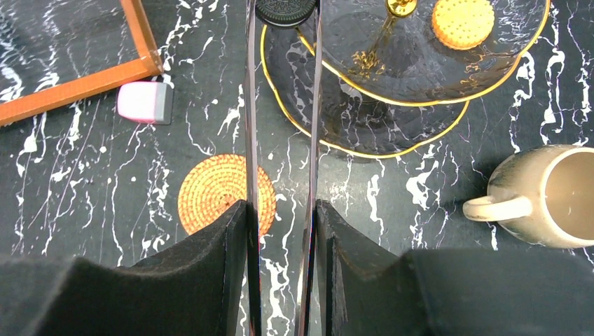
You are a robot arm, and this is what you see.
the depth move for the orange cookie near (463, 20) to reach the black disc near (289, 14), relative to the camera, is closer
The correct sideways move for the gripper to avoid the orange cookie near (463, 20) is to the left.
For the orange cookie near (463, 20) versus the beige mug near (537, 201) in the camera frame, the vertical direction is up.
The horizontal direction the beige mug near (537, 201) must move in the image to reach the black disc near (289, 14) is left.
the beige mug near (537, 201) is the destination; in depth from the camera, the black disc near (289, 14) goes farther
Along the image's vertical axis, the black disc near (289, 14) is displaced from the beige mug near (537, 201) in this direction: up.
